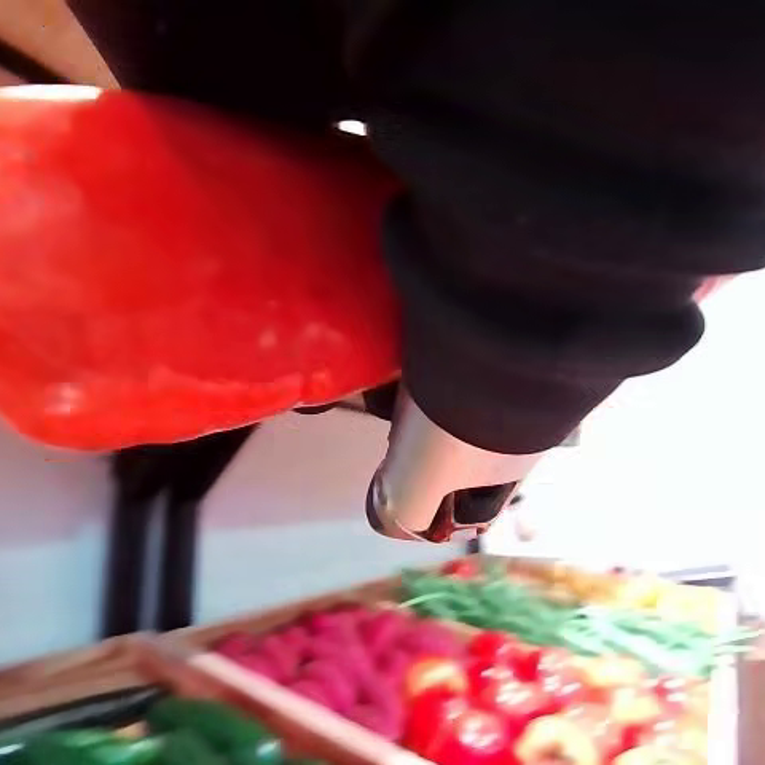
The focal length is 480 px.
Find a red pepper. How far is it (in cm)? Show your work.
Position in the image: (144, 270)
Endpoints: (143, 96), (143, 442)
Apparent span = 442 - 96 = 346 px
Actual span ~ 4.9 cm
Distance = focal length * actual span / apparent span = 480 * 4.9 / 346 = 6.8 cm
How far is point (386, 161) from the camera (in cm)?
6.3
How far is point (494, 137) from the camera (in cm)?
5.5
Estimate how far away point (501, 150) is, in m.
0.055
